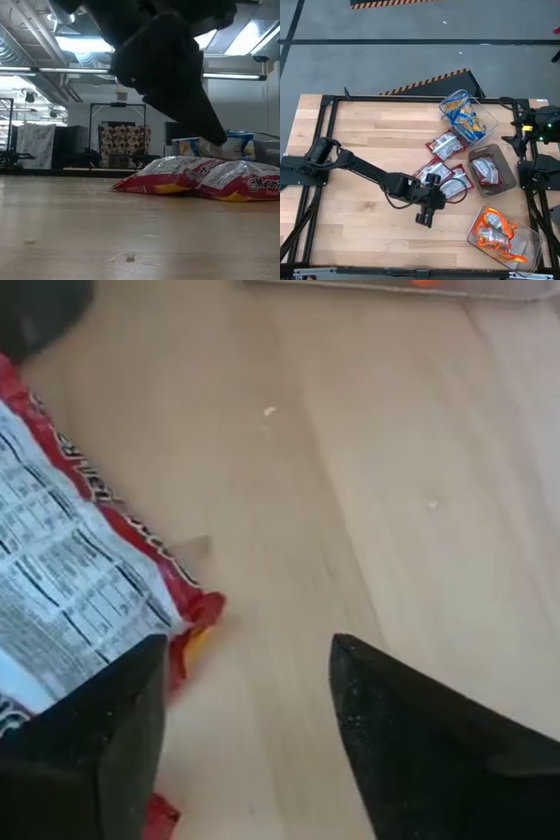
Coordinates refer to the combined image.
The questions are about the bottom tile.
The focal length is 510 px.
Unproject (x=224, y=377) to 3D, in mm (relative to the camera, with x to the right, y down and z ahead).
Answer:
(-23, -74, 202)

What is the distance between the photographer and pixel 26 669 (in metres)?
0.14

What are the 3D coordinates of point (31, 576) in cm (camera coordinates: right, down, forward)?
(-7.6, 0.5, 14.5)

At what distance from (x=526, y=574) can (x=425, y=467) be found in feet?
0.16

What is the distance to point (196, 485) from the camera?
0.19 metres

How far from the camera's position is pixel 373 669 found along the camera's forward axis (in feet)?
0.29

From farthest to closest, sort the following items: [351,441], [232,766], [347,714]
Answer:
[351,441]
[232,766]
[347,714]

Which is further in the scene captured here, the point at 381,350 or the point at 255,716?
the point at 381,350

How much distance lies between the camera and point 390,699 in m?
0.08

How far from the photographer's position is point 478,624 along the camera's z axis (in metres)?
0.17

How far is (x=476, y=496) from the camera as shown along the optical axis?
182mm

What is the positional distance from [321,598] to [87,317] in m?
0.16

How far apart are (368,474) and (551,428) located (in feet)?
0.20

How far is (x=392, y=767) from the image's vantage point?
8.1cm

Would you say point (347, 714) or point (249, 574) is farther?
point (249, 574)

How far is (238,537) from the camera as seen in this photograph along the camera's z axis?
183mm
